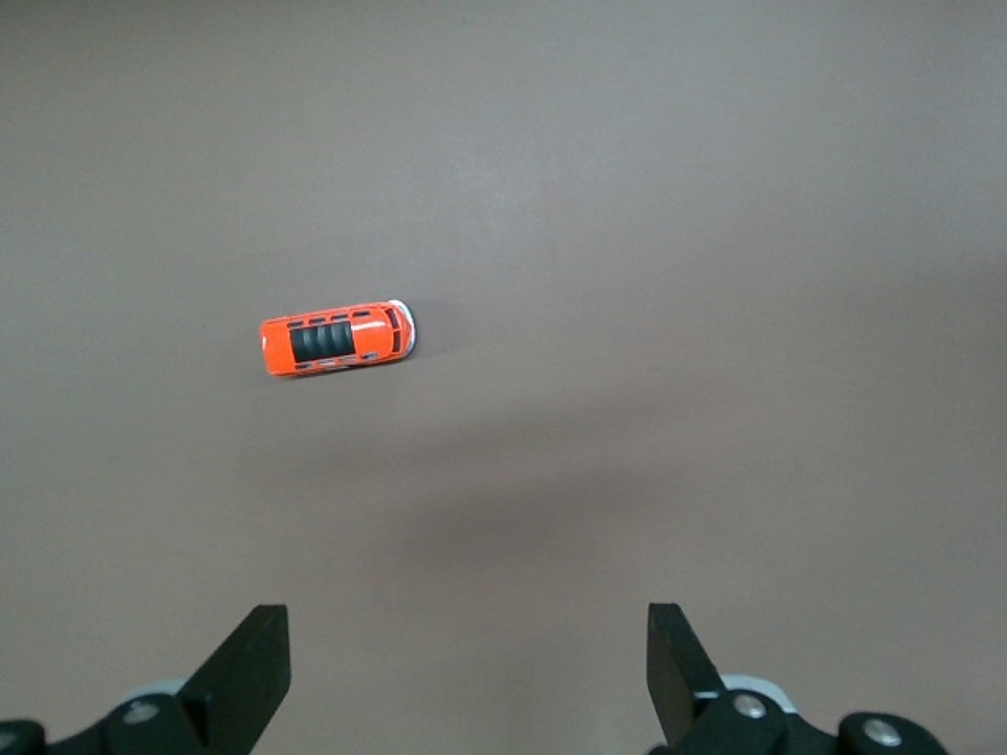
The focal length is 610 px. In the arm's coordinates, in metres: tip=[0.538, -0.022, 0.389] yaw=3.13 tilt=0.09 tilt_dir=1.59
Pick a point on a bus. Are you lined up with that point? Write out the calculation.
Bus: at (337, 340)
Going straight down, the gripper lands at: (495, 374)
Gap right in the image ≈ -0.126 m
Gap up in the image ≈ 0.039 m
Image right, in the arm's axes = (cos(yaw), sin(yaw)) = (cos(3.13), sin(3.13)) = (-1.000, 0.012)
Image up, in the arm's axes = (-sin(yaw), cos(yaw)) = (-0.012, -1.000)
Move = gap right × image right + gap up × image up = -0.126 × (-1.000, 0.012) + 0.039 × (-0.012, -1.000) = (0.126, -0.041) m
New position = tip + move = (0.538, -0.022) + (0.126, -0.041) = (0.664, -0.063) m
Length of the move = √(0.126² + (-0.041)²) = 0.133 m
Lined up (within 0.02 m)? 0.133 ≥ 0.02, so no
